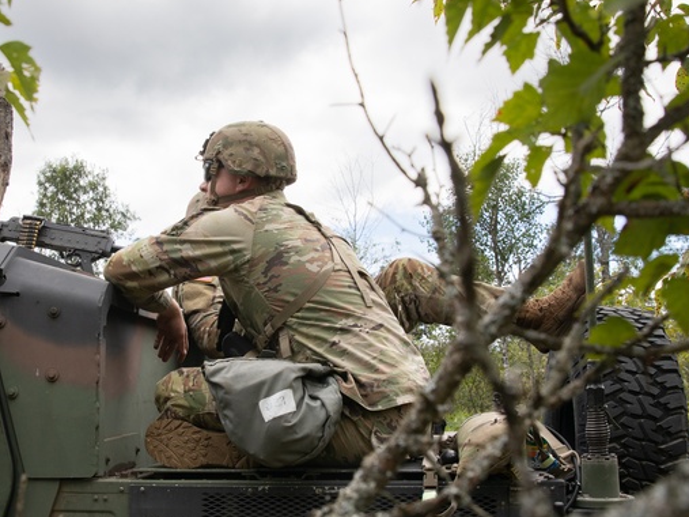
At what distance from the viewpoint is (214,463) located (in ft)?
9.51

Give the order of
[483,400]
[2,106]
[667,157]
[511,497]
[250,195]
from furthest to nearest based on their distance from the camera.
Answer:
1. [483,400]
2. [2,106]
3. [250,195]
4. [511,497]
5. [667,157]

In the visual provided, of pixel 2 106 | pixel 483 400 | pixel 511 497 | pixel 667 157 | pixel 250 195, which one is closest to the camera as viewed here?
pixel 667 157

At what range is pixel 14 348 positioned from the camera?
2.78m

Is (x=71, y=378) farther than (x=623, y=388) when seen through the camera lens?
No

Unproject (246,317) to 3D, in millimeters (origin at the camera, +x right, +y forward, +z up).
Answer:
(-345, 3224, -208)

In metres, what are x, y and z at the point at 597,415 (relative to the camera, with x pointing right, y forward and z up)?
(0.78, 2.95, -0.49)

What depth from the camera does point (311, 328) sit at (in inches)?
120

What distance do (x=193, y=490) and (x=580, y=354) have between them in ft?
5.43

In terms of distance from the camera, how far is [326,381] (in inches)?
107

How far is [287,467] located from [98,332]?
70 centimetres

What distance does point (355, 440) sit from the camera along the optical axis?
2.85 meters

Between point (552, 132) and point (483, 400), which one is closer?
point (552, 132)

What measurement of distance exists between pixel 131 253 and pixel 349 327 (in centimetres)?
75

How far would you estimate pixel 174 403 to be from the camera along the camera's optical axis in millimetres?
3041

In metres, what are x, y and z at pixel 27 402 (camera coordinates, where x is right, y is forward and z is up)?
(-0.97, 2.76, -0.44)

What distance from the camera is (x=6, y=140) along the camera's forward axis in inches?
293

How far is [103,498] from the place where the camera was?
2.66 metres

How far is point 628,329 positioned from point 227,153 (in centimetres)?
251

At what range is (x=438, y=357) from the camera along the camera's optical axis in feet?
34.0

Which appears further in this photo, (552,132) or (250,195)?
(250,195)

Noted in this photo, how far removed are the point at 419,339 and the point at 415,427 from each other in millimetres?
10026

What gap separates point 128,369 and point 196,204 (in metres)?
0.74
